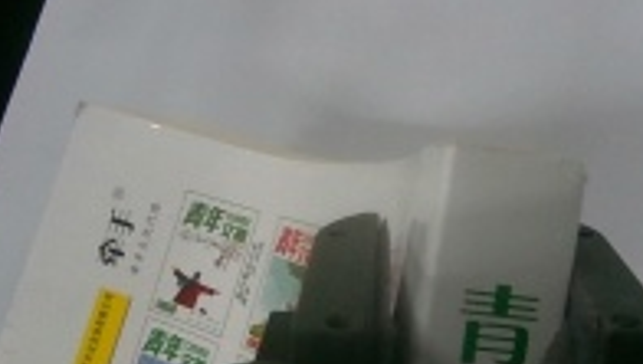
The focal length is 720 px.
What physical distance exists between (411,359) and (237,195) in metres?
0.091

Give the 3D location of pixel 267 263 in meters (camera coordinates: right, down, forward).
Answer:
(-0.012, 0.019, 0.161)

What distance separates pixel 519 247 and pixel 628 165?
0.092 m

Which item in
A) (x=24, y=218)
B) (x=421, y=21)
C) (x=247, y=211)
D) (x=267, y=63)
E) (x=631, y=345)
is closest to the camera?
(x=631, y=345)

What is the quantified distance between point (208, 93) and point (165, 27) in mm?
63

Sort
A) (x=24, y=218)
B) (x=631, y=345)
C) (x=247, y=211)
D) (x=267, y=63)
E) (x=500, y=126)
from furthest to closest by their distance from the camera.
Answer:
1. (x=24, y=218)
2. (x=267, y=63)
3. (x=500, y=126)
4. (x=247, y=211)
5. (x=631, y=345)

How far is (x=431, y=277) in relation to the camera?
83 mm

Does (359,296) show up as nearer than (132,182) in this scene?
Yes

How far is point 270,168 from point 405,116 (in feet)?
0.216

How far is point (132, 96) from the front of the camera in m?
0.353

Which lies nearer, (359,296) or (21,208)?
(359,296)

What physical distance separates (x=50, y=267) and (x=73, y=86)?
0.801ft

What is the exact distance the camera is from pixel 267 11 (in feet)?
0.953

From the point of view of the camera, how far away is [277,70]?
273mm

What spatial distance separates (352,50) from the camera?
0.803ft

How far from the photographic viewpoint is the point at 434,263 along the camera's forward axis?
0.083m

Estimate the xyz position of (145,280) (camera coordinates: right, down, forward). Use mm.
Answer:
(-41, 24, 173)

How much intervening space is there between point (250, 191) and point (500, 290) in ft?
0.303

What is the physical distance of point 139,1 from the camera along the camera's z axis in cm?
37.9

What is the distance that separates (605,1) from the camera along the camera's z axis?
0.178m

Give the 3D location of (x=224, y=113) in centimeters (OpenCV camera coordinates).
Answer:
(-3.8, -2.7, 29.1)

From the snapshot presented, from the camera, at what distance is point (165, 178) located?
6.89 inches

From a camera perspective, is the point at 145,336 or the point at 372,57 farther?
the point at 372,57
